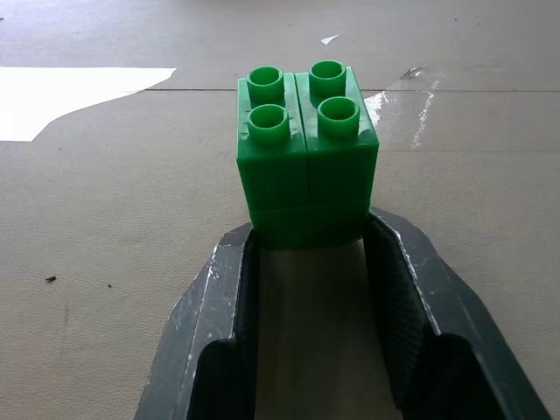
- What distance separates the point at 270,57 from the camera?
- 7.7 inches
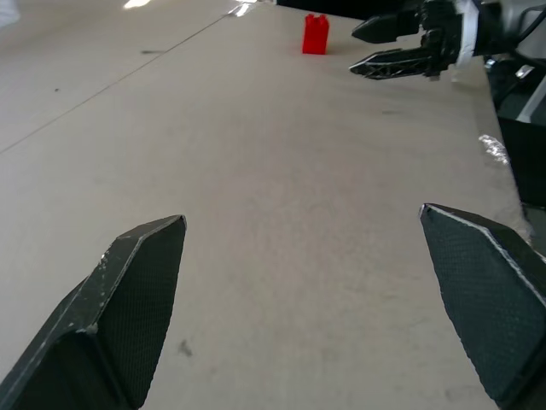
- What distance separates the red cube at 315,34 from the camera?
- 15.8 inches
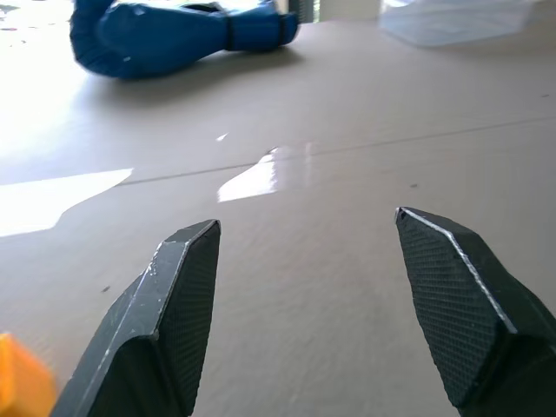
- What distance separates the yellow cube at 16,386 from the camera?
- 4.6 inches
